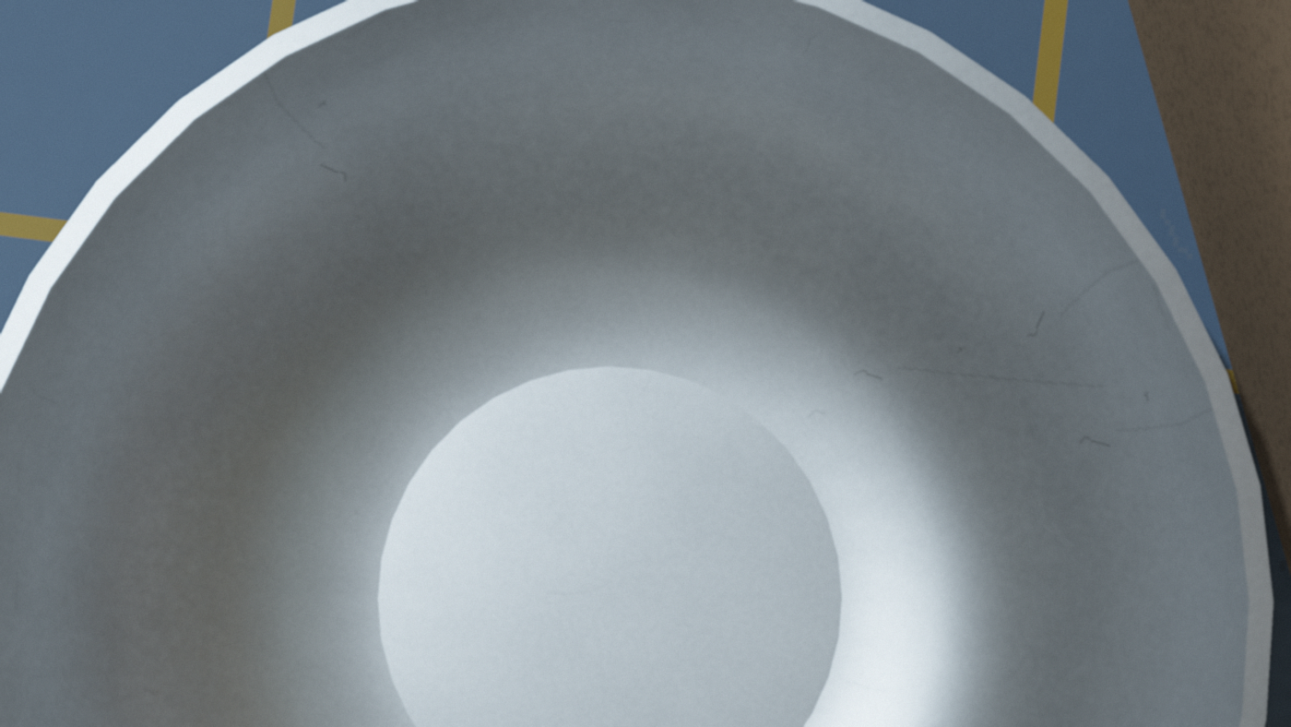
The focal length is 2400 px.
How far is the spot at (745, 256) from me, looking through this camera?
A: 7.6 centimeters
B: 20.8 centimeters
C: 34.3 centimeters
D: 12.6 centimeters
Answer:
C
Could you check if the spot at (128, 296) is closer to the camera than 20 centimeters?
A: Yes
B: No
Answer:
B
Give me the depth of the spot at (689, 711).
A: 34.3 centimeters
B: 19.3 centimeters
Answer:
A
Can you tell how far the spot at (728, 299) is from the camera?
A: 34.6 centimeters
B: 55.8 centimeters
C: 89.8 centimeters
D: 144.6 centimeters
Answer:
A
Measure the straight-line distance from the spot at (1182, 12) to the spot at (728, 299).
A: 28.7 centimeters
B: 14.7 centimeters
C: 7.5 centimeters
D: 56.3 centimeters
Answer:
C
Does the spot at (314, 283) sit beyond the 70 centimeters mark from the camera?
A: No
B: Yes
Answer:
A
